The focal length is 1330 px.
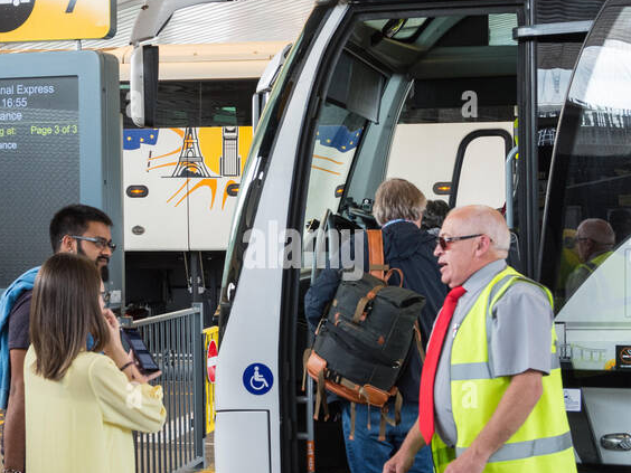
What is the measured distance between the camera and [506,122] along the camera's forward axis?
1214cm

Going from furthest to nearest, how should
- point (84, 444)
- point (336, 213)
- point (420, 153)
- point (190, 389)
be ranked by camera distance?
1. point (420, 153)
2. point (190, 389)
3. point (336, 213)
4. point (84, 444)

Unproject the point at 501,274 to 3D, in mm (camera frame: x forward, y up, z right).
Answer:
(4247, -123, 596)

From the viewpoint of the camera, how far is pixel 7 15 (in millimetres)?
7458

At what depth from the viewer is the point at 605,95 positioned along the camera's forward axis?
18.7 feet

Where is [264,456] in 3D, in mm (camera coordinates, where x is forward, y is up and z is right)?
(6180, -1035, -239)

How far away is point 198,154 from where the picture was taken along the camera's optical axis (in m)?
16.4

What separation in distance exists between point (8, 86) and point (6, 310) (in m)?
3.35

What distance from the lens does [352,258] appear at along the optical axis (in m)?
6.07

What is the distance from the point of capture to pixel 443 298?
585 cm

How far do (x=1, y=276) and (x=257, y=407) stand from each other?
257cm

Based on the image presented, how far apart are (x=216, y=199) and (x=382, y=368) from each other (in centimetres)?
1100

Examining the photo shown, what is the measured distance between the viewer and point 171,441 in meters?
9.12

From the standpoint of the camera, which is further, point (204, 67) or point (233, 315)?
point (204, 67)

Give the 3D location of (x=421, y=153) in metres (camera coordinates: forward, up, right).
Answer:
(14.91, 0.92, 1.18)

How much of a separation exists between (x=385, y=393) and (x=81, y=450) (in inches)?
72.8

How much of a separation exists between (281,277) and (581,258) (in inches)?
54.9

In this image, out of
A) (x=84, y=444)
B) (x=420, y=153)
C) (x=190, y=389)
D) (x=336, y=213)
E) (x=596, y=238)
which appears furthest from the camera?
(x=420, y=153)

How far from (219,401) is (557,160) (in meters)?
1.93

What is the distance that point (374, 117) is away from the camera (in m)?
7.44

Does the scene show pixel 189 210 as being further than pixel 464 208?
Yes

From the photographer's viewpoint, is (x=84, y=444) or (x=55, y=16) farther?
(x=55, y=16)

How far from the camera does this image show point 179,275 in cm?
1707
